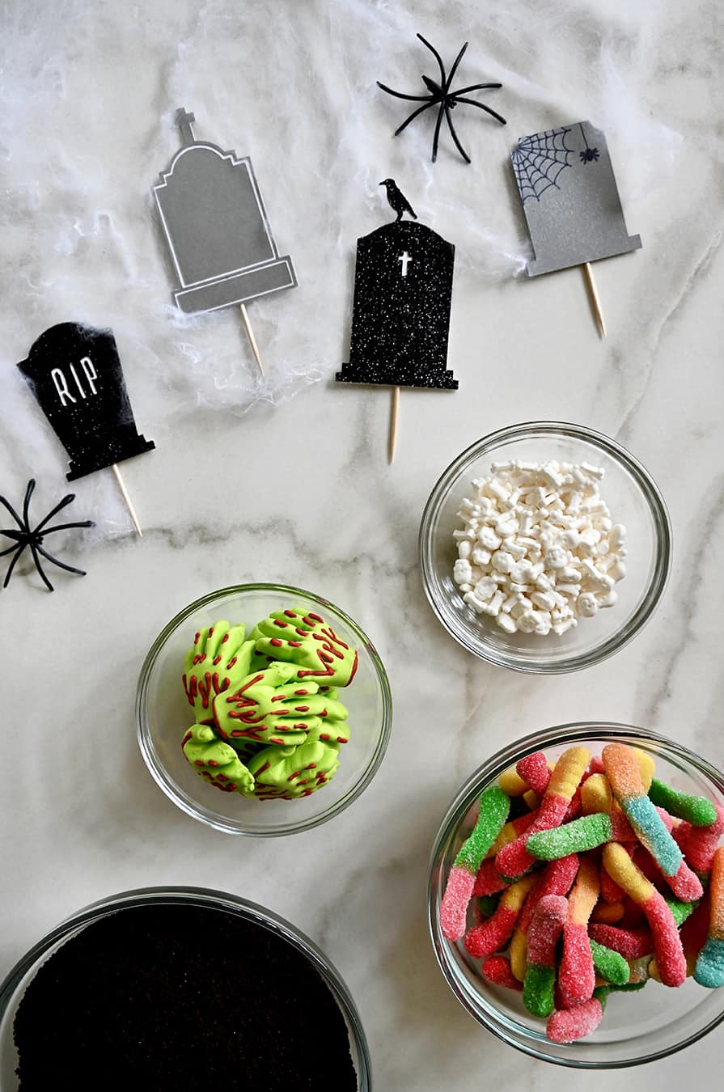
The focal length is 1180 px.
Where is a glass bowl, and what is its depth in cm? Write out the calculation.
Location: (179, 715)
Endpoints: (140, 683), (383, 752)
Apparent size = √((383 − 140)² + (752 − 683)²) = 253 px
True size ≈ 9.2 cm
Depth = focal length × true size / apparent size = 1180 × 9.2 / 253 = 42.9 cm
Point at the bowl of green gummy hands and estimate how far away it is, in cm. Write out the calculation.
Location: (262, 708)
Endpoints: (137, 693), (389, 726)
Apparent size = √((389 − 137)² + (726 − 693)²) = 254 px
True size ≈ 8.7 cm
Depth = focal length × true size / apparent size = 1180 × 8.7 / 254 = 40.4 cm
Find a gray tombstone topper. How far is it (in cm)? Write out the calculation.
Location: (216, 227)
Endpoints: (179, 112), (243, 302)
Apparent size = √((243 − 179)² + (302 − 112)²) = 200 px
True size ≈ 7.3 cm
Depth = focal length × true size / apparent size = 1180 × 7.3 / 200 = 43.1 cm
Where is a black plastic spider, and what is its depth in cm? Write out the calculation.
Location: (443, 99)
Endpoints: (417, 35), (470, 161)
Apparent size = √((470 − 417)² + (161 − 35)²) = 137 px
True size ≈ 5.0 cm
Depth = focal length × true size / apparent size = 1180 × 5.0 / 137 = 43.1 cm
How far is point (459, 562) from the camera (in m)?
0.42
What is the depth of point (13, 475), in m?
0.44
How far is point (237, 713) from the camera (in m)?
0.38
